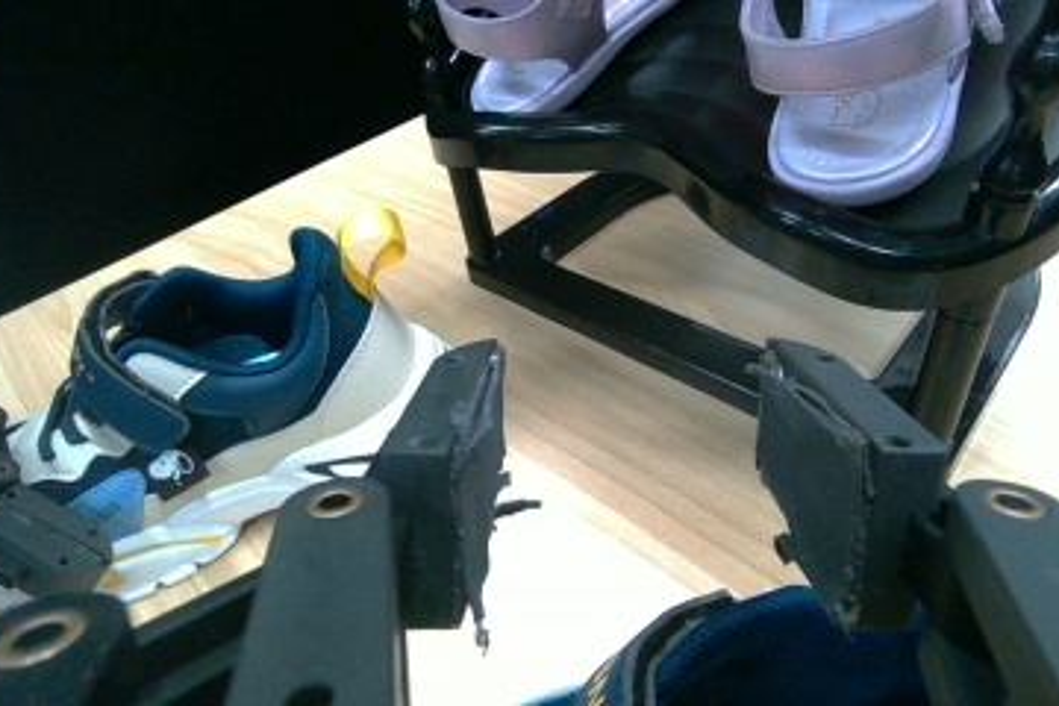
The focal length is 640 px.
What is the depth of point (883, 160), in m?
0.187
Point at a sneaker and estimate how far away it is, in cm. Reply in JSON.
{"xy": [239, 389], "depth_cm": 21.7}
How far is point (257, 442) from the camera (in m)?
0.232
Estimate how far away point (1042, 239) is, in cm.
17.1
